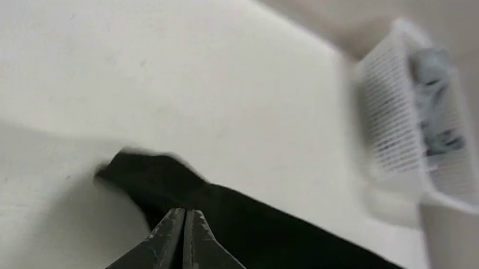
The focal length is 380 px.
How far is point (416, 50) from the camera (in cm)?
74.8
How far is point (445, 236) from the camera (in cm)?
76.1
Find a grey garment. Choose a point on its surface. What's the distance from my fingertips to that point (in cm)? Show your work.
Where the fingertips would meet: at (184, 219), depth ≈ 14.9 cm
Grey garment: at (431, 63), depth ≈ 75.3 cm
Forward = object depth - fingertip depth = 75.3 - 14.9 = 60.4 cm
Right of the fingertips ≈ 48.1 cm
Down from the fingertips ≈ -24.7 cm
Total distance = √(forward² + right² + down²) = √(60.4² + 48.1² + (-24.7)²) = 81.1 cm
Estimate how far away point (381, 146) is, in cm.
67.4
